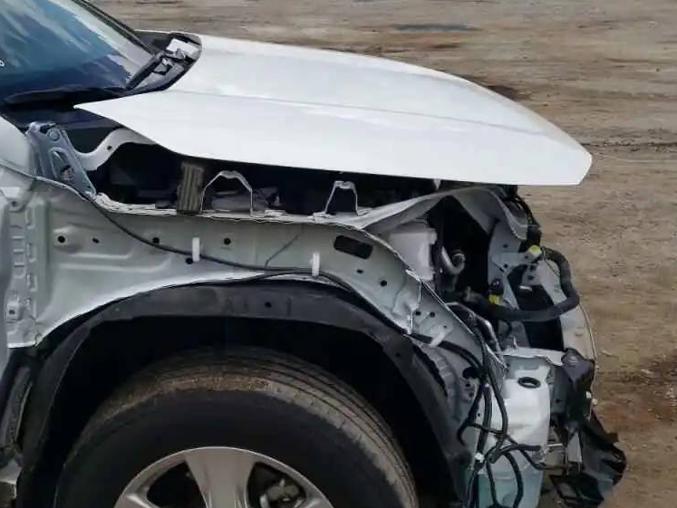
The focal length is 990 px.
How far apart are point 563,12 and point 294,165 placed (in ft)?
61.6

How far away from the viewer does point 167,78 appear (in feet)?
9.78

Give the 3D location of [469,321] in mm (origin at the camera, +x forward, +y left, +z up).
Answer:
(2602, -341, -177)

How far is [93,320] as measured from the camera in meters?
2.29

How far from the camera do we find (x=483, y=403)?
2.55 meters

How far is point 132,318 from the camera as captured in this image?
229cm

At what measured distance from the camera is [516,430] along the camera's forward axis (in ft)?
8.34

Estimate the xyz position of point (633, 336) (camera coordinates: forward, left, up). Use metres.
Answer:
(4.71, -1.37, -0.39)

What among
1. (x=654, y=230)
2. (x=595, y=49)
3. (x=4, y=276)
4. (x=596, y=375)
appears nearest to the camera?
(x=4, y=276)

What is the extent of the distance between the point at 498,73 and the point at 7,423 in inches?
414

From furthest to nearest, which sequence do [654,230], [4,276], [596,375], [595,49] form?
[595,49], [654,230], [596,375], [4,276]

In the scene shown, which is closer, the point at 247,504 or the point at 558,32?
the point at 247,504

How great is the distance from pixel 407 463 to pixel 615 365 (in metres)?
2.11

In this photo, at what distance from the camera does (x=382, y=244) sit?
7.67 feet

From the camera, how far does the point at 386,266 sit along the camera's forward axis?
239cm

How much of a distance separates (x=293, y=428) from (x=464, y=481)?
1.64 ft

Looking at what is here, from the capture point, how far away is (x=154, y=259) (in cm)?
235

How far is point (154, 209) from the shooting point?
231 cm

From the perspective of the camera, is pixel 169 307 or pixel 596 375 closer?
pixel 169 307

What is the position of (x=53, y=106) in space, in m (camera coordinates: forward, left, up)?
(2.58, 0.75, 0.39)

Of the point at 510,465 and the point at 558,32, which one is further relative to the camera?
the point at 558,32

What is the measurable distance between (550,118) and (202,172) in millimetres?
7432

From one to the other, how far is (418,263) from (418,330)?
0.20m
